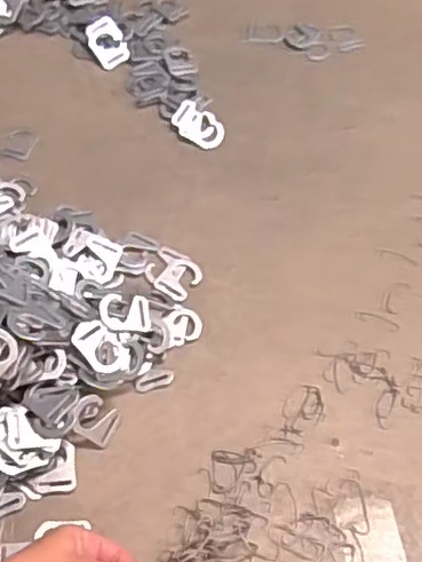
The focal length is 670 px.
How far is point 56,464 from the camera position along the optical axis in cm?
53.0

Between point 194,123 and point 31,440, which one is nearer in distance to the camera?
point 31,440

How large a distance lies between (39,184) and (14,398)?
0.255 metres

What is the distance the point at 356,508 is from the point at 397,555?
0.151 feet

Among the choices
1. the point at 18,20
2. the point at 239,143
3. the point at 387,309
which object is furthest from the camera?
the point at 18,20

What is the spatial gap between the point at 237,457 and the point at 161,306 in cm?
15.7

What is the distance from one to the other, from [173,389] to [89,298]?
11.4 centimetres

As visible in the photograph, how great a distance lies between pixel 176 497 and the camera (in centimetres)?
52.2

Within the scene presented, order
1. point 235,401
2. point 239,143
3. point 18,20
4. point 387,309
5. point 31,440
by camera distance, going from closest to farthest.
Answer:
point 31,440 < point 235,401 < point 387,309 < point 239,143 < point 18,20

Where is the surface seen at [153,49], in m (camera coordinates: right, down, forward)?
(-0.068, -0.262, 0.819)

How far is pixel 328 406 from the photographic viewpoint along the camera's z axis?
578 millimetres

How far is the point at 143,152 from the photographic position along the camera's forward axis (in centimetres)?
74.2

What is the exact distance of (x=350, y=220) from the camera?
0.687 m

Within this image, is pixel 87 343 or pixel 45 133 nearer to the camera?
pixel 87 343

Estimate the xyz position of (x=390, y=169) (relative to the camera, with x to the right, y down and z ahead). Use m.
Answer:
(0.182, -0.110, 0.723)

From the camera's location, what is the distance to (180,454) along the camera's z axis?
1.789ft

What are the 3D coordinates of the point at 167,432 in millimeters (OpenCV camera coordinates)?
(-37, 128, 557)

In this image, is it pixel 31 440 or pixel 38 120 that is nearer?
pixel 31 440

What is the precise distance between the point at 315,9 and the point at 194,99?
8.56 inches

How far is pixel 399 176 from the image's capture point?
71.8cm

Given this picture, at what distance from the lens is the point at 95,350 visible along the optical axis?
1.776 feet

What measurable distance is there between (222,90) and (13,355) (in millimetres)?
416

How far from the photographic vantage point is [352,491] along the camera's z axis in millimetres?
534
